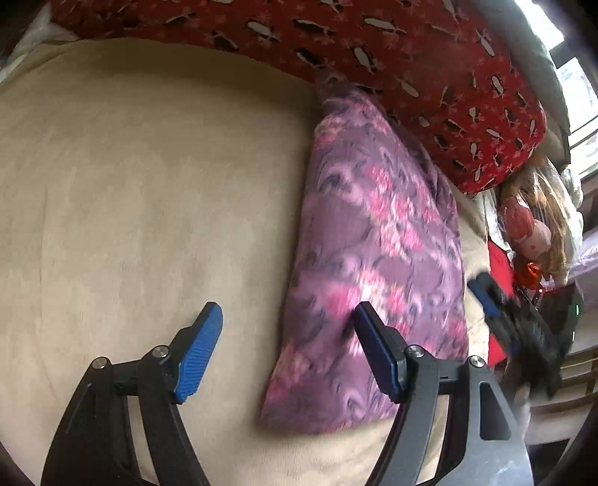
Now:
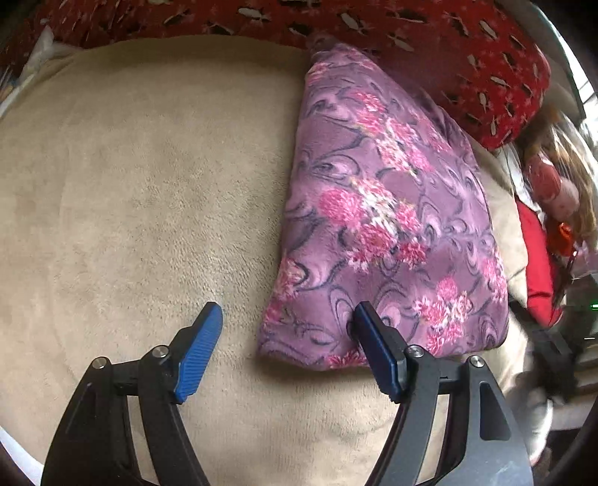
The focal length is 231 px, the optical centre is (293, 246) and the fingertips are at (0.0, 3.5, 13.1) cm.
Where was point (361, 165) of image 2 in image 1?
[364, 257]
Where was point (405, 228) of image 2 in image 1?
[394, 312]
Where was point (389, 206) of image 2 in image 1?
[382, 293]
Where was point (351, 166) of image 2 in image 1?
[357, 261]
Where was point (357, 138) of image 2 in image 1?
[366, 230]
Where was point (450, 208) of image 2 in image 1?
[433, 282]
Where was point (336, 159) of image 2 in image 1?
[346, 257]
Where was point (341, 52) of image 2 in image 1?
[356, 105]
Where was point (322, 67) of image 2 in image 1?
[337, 124]
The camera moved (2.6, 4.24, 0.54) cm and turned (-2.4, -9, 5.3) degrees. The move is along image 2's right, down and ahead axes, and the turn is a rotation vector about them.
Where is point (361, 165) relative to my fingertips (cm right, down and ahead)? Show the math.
In image 1: (364, 257)
Lens distortion: too large to triangulate
Depth by eye: about 12.7 cm
Right of the camera: about 4.1 cm
Down from the camera: about -4.8 cm
Offset = (right, down, depth) - fingertips = (4.1, -4.8, 12.7) - (0.0, 3.5, 13.1) = (4.1, -8.3, -0.4) cm
Between the fingers? no
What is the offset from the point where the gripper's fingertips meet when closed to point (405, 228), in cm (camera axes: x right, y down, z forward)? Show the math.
In image 1: (394, 312)
Lens distortion: too large to triangulate
Depth by eye: about 12.5 cm
Right of the camera: about 6.6 cm
Down from the camera: about -1.1 cm
Offset = (right, down, depth) - fingertips = (6.6, -1.1, 12.5) - (0.0, 3.5, 13.1) = (6.6, -4.6, -0.6) cm
Between the fingers? no
